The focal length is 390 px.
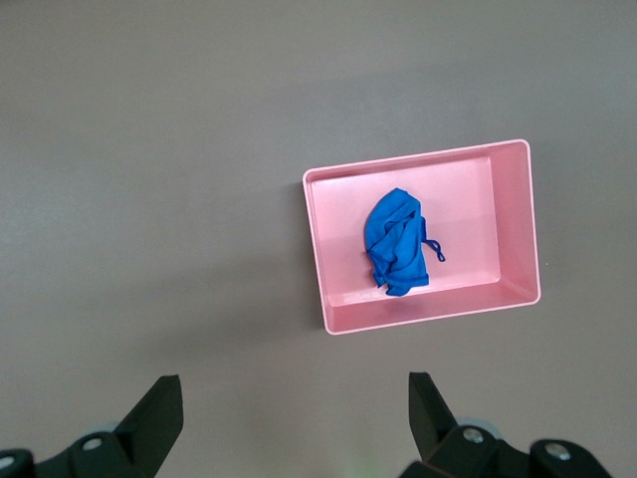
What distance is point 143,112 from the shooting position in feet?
1.968

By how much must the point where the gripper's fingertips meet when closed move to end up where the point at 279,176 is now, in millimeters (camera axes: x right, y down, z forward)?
(-56, -162, 455)

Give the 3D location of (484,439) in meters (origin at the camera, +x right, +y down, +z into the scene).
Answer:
(0.044, 0.053, 0.103)

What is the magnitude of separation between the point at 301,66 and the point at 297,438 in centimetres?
63.2

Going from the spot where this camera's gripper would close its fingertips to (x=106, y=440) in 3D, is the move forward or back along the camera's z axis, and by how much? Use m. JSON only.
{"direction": "back", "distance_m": 0.057}

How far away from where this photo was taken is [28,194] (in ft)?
2.014

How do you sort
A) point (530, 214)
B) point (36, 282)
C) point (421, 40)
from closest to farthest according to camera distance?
1. point (530, 214)
2. point (421, 40)
3. point (36, 282)

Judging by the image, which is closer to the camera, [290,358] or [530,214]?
[530,214]

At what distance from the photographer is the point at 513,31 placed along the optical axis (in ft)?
1.949

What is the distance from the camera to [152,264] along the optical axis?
2.082 feet

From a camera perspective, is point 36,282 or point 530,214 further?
point 36,282

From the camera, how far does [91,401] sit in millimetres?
667

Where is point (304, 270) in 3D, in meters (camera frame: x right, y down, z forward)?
(-0.028, 0.050, 0.642)

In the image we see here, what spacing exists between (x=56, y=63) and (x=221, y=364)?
54.7 centimetres

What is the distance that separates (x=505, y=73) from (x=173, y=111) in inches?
20.67

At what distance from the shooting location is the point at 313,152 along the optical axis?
61.5 centimetres

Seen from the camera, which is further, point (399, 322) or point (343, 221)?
point (343, 221)

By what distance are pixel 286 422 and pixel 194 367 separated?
0.189 meters

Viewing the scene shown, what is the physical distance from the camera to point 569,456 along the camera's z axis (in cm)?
9.3

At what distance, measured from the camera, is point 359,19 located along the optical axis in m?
0.587

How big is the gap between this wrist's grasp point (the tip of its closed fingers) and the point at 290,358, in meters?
0.522

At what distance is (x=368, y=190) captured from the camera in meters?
0.629

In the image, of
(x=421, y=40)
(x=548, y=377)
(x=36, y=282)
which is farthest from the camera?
(x=548, y=377)

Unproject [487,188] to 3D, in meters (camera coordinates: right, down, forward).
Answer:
(0.274, -0.085, 0.633)

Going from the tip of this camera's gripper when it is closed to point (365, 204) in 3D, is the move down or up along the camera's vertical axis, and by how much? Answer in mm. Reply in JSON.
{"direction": "up", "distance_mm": 119}

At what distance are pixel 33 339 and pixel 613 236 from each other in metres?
0.999

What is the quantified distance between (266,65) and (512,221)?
0.453 metres
